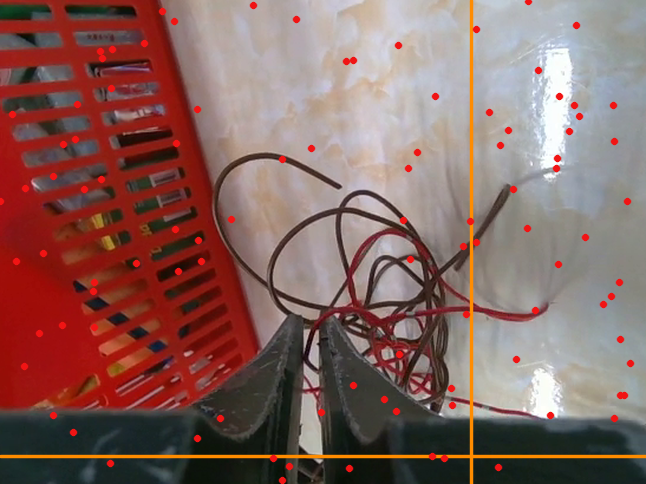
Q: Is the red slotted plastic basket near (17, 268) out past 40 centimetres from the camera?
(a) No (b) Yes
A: a
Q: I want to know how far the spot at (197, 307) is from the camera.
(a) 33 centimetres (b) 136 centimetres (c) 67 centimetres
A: a
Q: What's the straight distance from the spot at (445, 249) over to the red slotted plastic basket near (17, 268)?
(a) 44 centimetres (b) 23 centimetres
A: b
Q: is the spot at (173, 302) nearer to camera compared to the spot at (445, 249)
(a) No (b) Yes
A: a
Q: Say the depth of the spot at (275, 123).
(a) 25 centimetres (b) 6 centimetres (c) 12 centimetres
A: a
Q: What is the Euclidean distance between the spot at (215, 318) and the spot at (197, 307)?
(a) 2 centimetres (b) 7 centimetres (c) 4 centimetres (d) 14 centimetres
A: a
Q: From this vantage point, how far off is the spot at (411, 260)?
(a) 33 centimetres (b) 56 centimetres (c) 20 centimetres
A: c
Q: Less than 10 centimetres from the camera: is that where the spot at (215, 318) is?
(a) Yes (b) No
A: b
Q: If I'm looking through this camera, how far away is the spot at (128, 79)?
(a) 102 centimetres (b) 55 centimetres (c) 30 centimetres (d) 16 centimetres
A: c
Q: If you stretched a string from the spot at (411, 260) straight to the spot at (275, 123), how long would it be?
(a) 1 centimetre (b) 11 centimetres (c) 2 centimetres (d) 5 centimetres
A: b
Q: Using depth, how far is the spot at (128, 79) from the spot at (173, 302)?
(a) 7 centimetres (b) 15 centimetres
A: b
